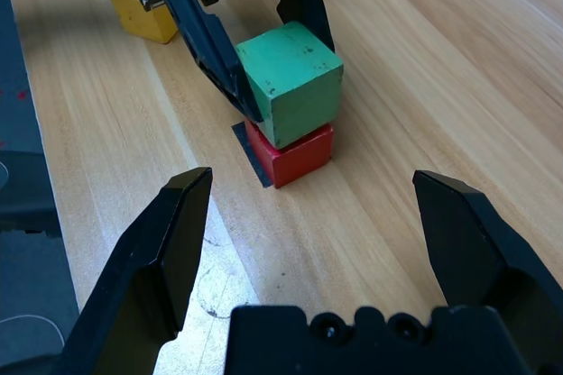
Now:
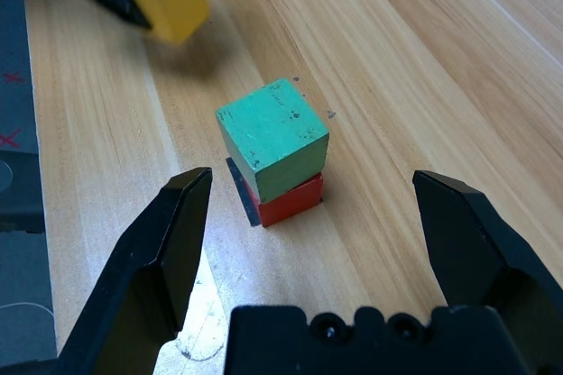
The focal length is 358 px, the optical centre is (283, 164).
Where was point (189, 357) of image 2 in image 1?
[215, 315]
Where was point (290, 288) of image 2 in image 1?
[308, 241]
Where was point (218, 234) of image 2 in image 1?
[232, 197]
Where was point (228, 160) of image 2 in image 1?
[234, 127]
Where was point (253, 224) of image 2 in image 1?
[265, 186]
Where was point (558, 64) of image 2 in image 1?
[543, 15]
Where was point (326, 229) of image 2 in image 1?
[337, 184]
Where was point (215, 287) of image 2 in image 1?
[233, 247]
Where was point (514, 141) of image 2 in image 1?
[509, 89]
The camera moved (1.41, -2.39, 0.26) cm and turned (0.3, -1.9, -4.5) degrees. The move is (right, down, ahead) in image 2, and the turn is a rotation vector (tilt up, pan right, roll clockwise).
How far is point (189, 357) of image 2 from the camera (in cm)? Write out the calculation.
Same point in image 1: (215, 315)
Lens distortion: small
Corrected for the turn = (215, 315) rotated by (-0.3, 1.9, 4.5) degrees = (215, 311)
Shift in y = 311 − 357 = -46 px
Pixels from centre = 311 − 164 = 147 px
Depth = (focal length × move down − pixels from centre × move ahead) / shift = (358 × (-2.39) − 147 × 0.26) / (-46) = (-855.62 − 38.22) / (-46) = -893.84 / (-46) = 19.4 cm
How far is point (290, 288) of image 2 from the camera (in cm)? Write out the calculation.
Same point in image 1: (308, 241)
Lens distortion: small
Corrected for the turn = (308, 241) rotated by (-0.3, 1.9, 4.5) degrees = (314, 245)
Shift in y = 245 − 288 = -43 px
Pixels from centre = 245 − 164 = 81 px
Depth = (focal length × move down − pixels from centre × move ahead) / shift = (358 × (-2.39) − 81 × 0.26) / (-43) = (-855.62 − 21.06) / (-43) = -876.68 / (-43) = 20.4 cm
